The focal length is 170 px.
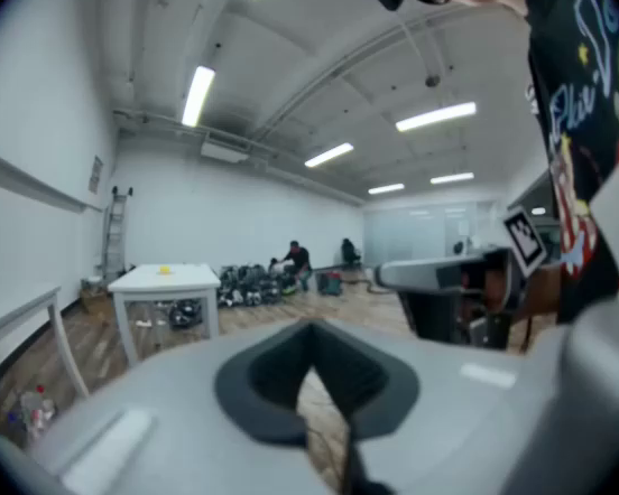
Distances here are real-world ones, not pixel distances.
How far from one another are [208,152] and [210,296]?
139.62 inches

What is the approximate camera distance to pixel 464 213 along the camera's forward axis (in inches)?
177.55

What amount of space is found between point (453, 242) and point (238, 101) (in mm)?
7200

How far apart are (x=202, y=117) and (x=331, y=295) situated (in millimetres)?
4445

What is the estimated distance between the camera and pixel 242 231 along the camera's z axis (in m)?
3.998

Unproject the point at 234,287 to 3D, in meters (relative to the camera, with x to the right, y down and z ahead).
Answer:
(-1.498, 0.819, 3.232)

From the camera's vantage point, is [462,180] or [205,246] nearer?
[205,246]

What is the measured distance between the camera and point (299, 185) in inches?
205.10

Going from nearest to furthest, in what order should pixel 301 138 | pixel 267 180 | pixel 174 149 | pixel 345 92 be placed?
1. pixel 345 92
2. pixel 174 149
3. pixel 301 138
4. pixel 267 180

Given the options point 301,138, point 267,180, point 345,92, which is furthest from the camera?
point 267,180

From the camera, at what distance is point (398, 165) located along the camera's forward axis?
5.055m

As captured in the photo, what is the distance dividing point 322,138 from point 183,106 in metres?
3.203

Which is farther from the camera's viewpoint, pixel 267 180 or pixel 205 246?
pixel 267 180

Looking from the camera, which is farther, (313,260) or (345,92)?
(313,260)

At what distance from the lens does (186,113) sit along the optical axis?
1703mm

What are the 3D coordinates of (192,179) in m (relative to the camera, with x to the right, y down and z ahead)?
(-2.601, -1.465, 3.121)

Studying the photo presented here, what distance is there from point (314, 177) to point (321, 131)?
5.587 feet

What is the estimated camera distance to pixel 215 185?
11.474 feet

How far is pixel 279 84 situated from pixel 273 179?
269.9cm

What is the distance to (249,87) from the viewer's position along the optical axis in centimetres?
199.9

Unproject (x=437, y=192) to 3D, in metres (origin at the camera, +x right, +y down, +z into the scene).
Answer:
(4.756, -1.980, 5.161)

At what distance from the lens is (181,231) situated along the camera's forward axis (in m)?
3.044

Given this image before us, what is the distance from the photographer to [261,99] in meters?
2.292
